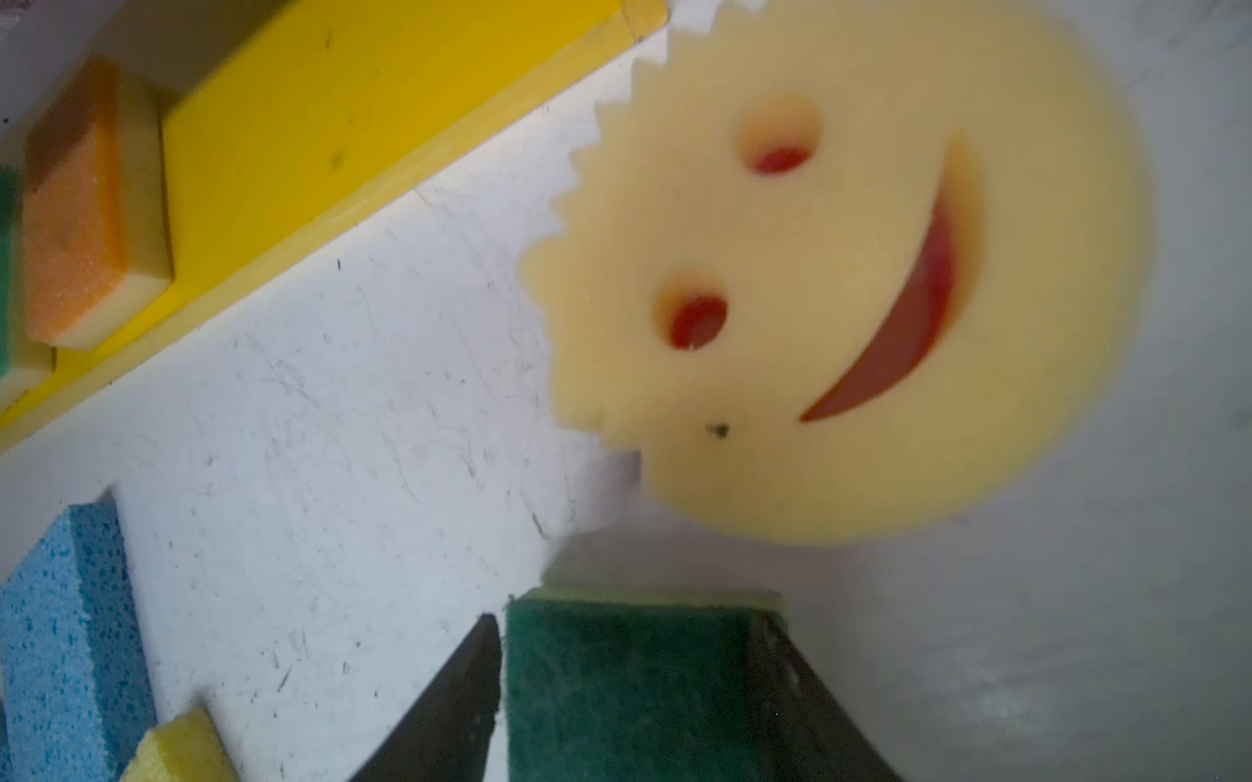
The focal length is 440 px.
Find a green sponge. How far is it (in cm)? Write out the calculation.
Location: (623, 669)
Opposite edges: (506, 685), (743, 685)
Apparent size = 743 - 506 = 237 px
Actual size ≈ 5.0 cm
Depth = focal length * actual size / apparent size = 440 * 5.0 / 237 = 9.3 cm
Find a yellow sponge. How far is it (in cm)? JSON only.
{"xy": [180, 753], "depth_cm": 16.1}
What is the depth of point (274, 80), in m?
0.19
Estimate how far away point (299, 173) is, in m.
0.17
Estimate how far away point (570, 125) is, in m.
0.14
